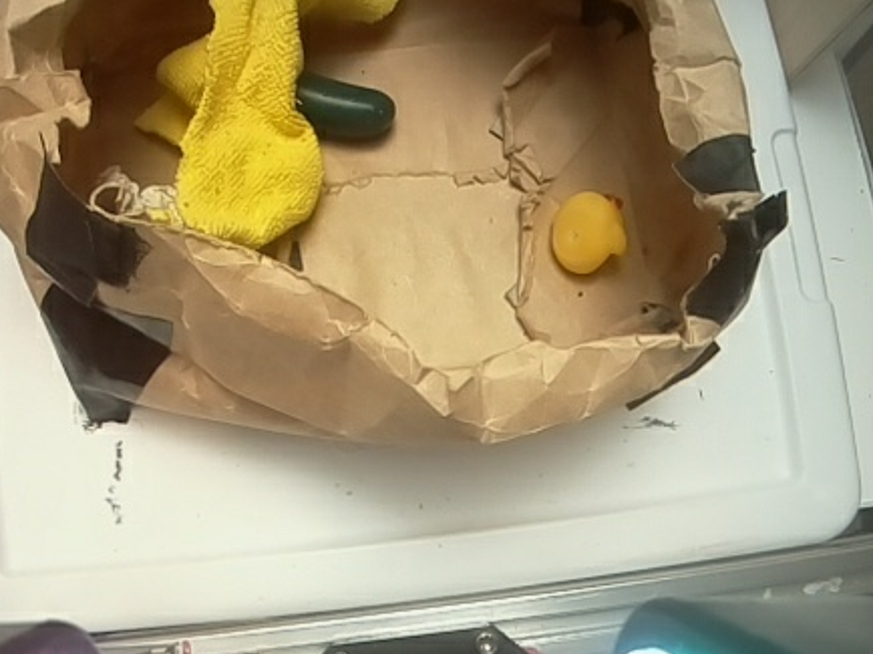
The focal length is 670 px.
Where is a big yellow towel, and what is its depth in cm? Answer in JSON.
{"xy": [252, 109], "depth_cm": 26.6}
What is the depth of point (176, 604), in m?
0.285
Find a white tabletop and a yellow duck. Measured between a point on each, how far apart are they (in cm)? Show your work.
White tabletop: pixel (332, 500), depth ≈ 28.8 cm
Yellow duck: pixel (586, 234), depth ≈ 27.6 cm
Offset across the image ≈ 15.5 cm
Depth offset = 28.8 − 27.6 = 1.2 cm
Distance = √(offset across the image² + depth offset²) = √(15.5² + 1.2²) = 15.5 cm
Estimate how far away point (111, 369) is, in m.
0.263
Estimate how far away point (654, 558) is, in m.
0.283
